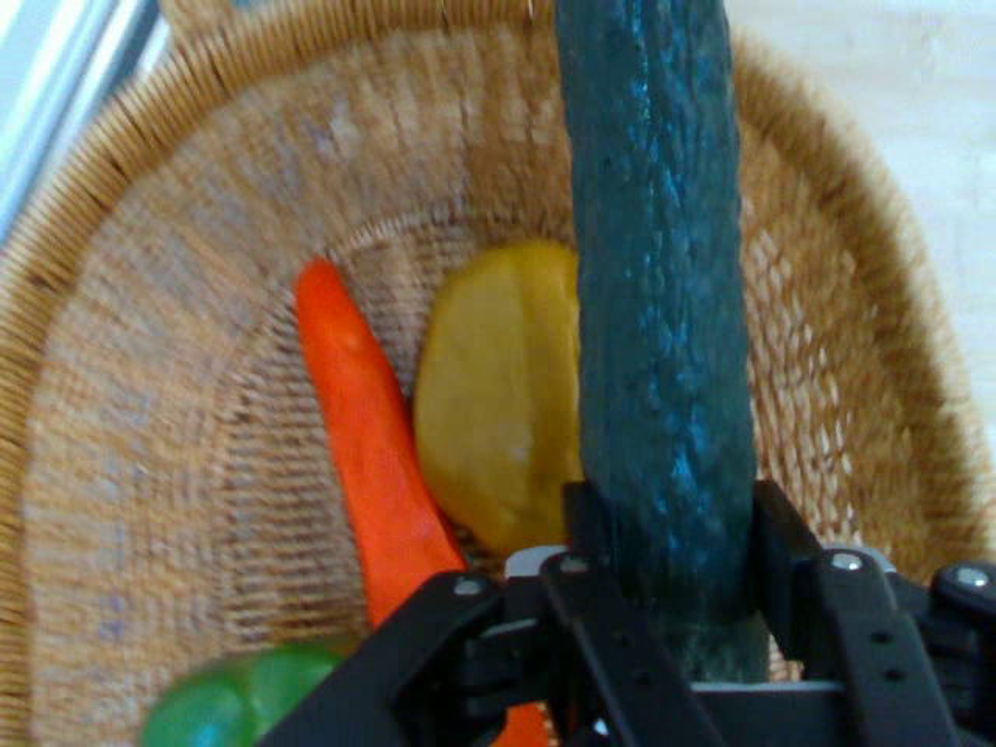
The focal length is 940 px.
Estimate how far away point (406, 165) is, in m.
0.321
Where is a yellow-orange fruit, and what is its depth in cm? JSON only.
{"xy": [490, 388], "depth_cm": 26.2}
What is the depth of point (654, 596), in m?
0.163
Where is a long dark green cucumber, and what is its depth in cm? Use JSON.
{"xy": [662, 313], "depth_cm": 16.3}
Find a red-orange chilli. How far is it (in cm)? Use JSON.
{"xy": [372, 450], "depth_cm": 28.4}
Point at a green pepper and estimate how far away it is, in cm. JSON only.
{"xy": [235, 699], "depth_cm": 22.2}
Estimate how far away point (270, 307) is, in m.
0.329
